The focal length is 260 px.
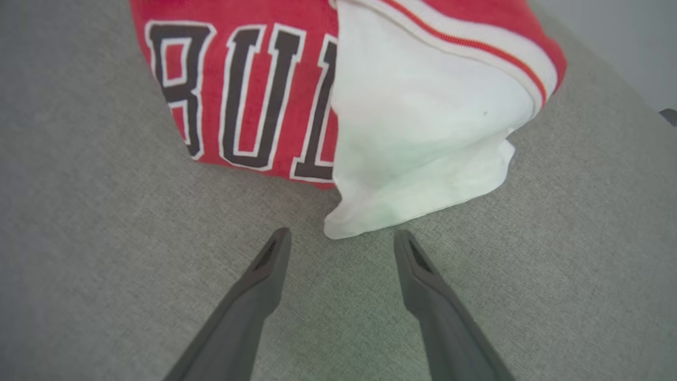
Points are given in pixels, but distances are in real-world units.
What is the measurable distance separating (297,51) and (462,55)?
0.07m

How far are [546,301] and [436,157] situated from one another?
12.4cm

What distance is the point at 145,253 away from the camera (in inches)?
5.16

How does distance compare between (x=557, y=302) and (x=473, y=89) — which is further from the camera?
(x=557, y=302)

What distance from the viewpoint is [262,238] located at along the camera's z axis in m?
0.14

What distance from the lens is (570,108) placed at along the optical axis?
192 mm

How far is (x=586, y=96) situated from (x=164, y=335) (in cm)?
32.9

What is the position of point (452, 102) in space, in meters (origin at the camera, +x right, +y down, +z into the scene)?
(0.049, -0.037, 0.111)

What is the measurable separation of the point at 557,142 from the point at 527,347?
0.14 meters

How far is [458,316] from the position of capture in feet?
0.22

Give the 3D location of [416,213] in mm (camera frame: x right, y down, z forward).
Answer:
(42, 13, 138)

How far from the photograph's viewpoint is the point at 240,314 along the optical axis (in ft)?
0.23

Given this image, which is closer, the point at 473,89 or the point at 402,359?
the point at 473,89

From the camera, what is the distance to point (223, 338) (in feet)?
0.21

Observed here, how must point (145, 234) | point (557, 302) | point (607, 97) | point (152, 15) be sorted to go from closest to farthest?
point (152, 15) < point (145, 234) < point (557, 302) < point (607, 97)

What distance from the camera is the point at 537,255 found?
0.523ft

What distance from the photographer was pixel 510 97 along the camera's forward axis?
118 mm

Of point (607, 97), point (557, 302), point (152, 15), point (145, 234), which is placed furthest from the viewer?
point (607, 97)

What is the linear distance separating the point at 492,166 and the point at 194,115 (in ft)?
0.48

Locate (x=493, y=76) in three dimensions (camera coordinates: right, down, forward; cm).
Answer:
(7.0, -5.0, 11.6)

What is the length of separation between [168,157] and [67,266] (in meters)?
0.07

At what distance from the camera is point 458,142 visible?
0.12 metres

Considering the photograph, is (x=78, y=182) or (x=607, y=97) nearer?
(x=78, y=182)
